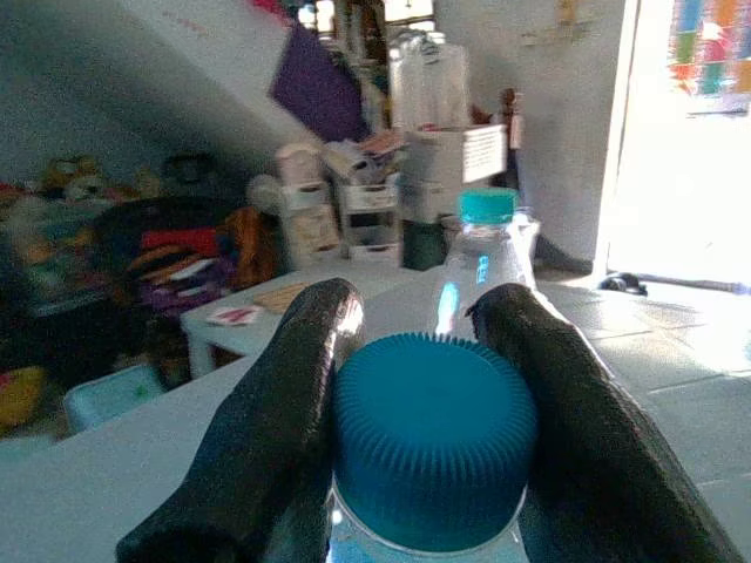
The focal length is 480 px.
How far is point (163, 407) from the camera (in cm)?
45.1
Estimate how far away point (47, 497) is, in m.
0.346
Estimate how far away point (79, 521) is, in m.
0.323
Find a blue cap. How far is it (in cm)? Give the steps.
Pixel: (432, 438)
Edge pixels: (334, 446), (530, 455)
Size in pixels = √((530 − 334)² + (455 − 446)²) = 196 px
Physical size ≈ 2.6 cm
Distance = focal length × physical size / size in pixels = 480 × 2.6 / 196 = 6.4 cm
